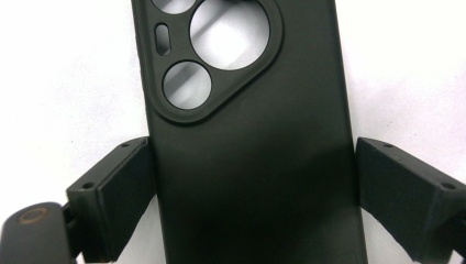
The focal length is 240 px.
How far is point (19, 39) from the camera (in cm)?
10.1
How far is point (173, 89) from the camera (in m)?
0.100
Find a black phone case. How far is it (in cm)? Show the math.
Position in the image: (257, 187)
Edges: (152, 144), (348, 119)
Size in the image = sqrt((348 - 152)**2 + (144 - 119)**2) = 198 px
True size ~ 7.0 cm
Depth = focal length * true size / size in the image = 240 * 7.0 / 198 = 8.5 cm
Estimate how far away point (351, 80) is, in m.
0.101
